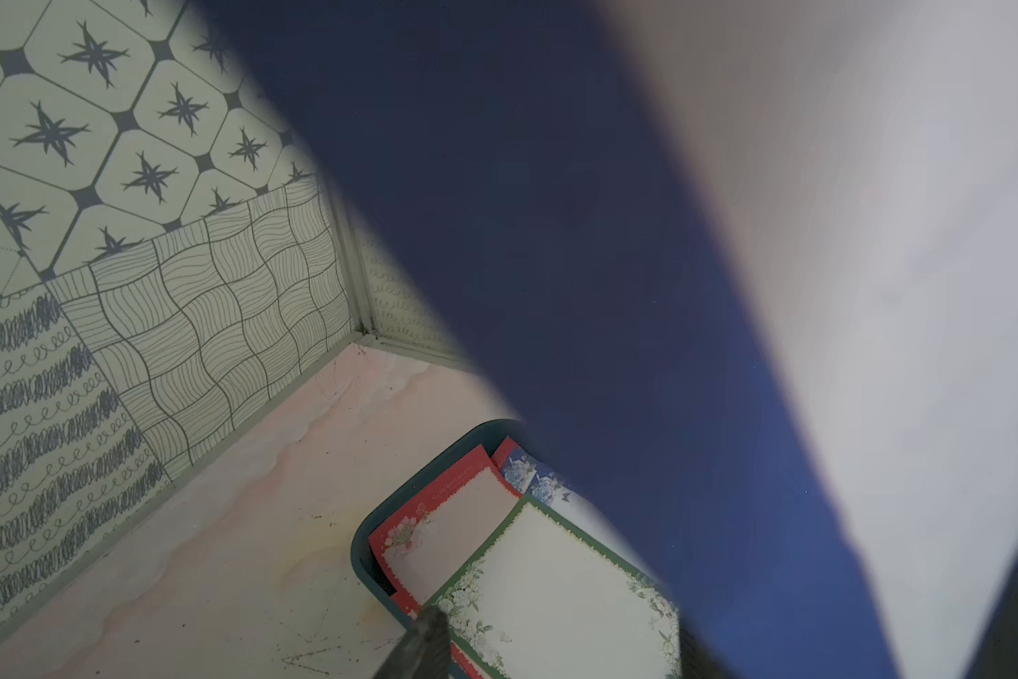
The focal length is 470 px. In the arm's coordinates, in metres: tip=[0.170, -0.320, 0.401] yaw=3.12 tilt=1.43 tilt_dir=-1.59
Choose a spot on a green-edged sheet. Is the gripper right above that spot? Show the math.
Green-edged sheet: at (570, 625)
Going straight down, the gripper lands: below the image
Error right in the image ≈ 0.008 m
Error up in the image ≈ 0.197 m
Image right, in the arm's axes = (cos(yaw), sin(yaw)) = (cos(3.12), sin(3.12)) = (-1.000, 0.022)
Image up, in the arm's axes = (-sin(yaw), cos(yaw)) = (-0.022, -1.000)
Move = error right * image right + error up * image up = 0.008 * (-1.000, 0.022) + 0.197 * (-0.022, -1.000) = (-0.012, -0.197) m
New position = tip + move = (0.170, -0.320) + (-0.012, -0.197) = (0.158, -0.517) m
Distance to move = sqrt((-0.012)^2 + (-0.197)^2) = 0.197 m
Lined up (within 0.02 m)? 0.197 >= 0.02, so no
